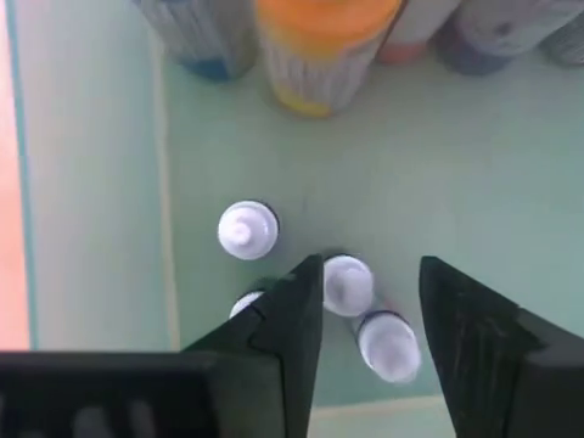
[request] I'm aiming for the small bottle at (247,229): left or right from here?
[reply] left
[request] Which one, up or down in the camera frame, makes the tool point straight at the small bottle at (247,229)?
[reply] up
